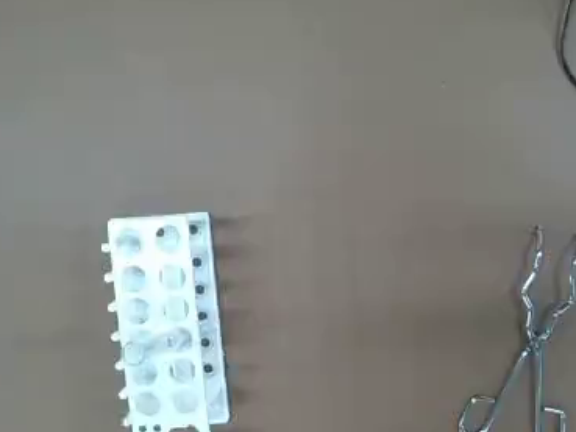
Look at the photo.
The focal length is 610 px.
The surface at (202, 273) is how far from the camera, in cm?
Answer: The depth is 60.4 centimeters.
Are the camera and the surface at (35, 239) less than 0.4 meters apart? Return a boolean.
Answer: False
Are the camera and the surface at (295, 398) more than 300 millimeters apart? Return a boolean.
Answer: True
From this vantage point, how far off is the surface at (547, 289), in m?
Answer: 0.595 meters.
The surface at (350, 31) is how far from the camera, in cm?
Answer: Close to 59.7 centimeters.
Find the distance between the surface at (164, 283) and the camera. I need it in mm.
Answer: The camera is 528 millimeters from the surface at (164, 283).
